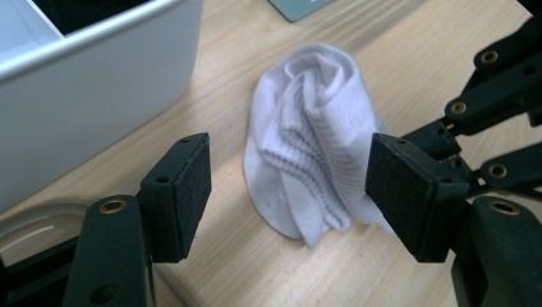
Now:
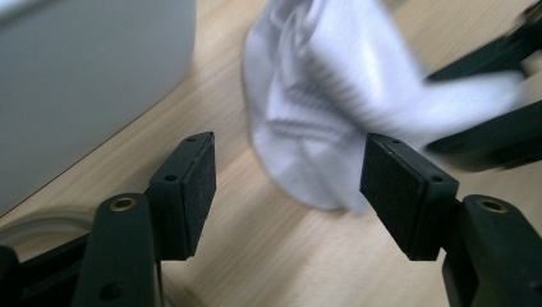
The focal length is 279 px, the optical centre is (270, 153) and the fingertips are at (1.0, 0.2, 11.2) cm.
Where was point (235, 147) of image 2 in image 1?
[222, 156]
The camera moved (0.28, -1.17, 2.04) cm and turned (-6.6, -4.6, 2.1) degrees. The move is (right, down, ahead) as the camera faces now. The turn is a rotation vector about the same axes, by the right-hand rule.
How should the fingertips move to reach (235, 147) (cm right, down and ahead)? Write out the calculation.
In image 1: (222, 156)
Lens distortion: small
Corrected for the turn = (222, 156) rotated by (6.6, 4.6, -2.1) degrees = (244, 125)
Disparity in y = 125 - 147 = -22 px
Pixels from centre = 125 - 153 = -28 px
Depth = (focal length · move down - pixels from centre · move ahead) / disparity = (279 · (-1.17) - (-28) · 2.04) / (-22) = (-326.43 - (-57.12)) / (-22) = -269.31 / (-22) = 12.2 cm
Right of the camera = (x - centre x) · depth / focal length = (235 - 270) · 12.2 / 279 = -1.5 cm
Down from the camera = (y - centre y) · depth / focal length = (147 - 153) · 12.2 / 279 = -0.3 cm
From the fingertips = (right, down, depth) - fingertips = (-1.5, -0.3, 12.2) - (1.0, 0.2, 11.2) = (-2.5, -0.5, 1.0) cm
Is that point where the fingertips would close? maybe
